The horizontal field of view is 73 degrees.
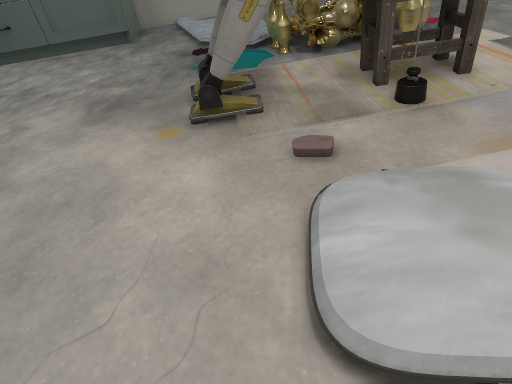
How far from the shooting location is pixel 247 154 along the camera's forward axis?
85.9 cm

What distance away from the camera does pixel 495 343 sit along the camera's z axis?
14.57 inches

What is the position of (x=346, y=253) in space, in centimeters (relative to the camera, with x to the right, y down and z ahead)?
(12.8, 8.7, 48.9)

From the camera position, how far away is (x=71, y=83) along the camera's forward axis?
155.7cm

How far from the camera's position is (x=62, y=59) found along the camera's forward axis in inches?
77.24

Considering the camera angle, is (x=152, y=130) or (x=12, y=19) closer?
(x=152, y=130)

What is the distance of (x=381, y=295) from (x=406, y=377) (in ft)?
0.313

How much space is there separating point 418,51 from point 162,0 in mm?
1891

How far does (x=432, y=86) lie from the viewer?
1016 mm

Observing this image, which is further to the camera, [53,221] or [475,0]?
[475,0]

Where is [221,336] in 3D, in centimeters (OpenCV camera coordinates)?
(-4.8, 20.1, 47.9)

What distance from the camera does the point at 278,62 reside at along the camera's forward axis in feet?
4.601

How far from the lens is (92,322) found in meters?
0.525

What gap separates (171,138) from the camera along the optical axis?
3.232ft

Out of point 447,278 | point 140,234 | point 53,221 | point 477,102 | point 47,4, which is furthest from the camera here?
point 47,4

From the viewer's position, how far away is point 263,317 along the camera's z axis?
0.494 metres

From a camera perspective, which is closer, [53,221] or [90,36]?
[53,221]

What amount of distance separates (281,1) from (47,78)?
1.176 metres

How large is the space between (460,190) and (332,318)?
30.3 centimetres

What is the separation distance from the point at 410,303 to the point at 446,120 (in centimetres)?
62.0

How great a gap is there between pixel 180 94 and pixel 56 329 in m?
0.927

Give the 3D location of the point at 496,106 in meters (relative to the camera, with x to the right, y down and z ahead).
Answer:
(0.616, -0.219, 0.884)

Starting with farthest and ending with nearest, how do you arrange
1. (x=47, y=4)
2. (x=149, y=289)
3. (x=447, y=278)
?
(x=47, y=4) → (x=149, y=289) → (x=447, y=278)
